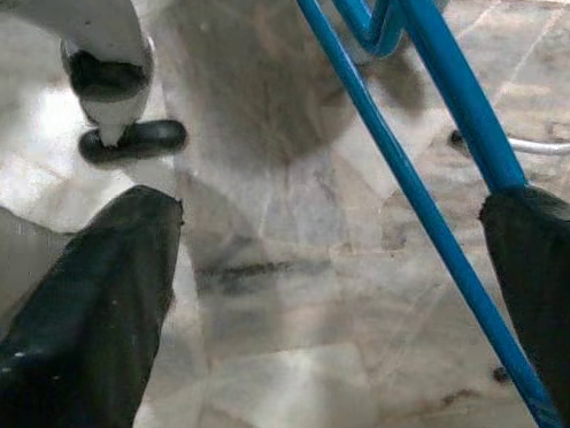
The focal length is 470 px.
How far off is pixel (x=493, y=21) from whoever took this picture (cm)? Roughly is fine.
102
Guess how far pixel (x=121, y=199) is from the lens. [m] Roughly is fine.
0.09
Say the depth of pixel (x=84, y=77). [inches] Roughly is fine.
18
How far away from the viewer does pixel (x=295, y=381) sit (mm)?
820
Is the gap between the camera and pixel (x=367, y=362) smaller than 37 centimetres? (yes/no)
no
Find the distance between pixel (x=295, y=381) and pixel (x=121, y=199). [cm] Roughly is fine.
79
